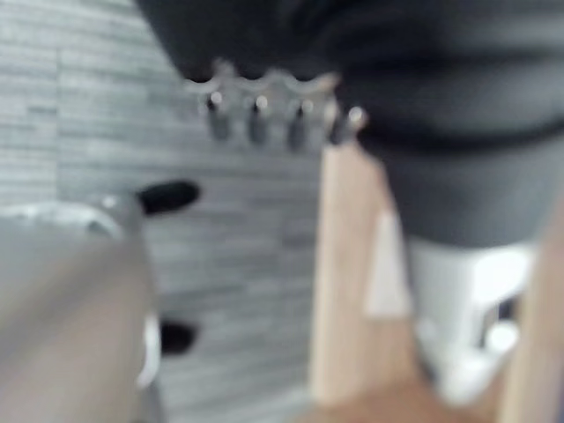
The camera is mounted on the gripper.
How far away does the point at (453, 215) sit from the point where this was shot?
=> around 73 mm
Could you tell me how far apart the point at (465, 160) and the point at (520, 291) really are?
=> around 58 mm
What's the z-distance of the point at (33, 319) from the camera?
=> around 132 mm
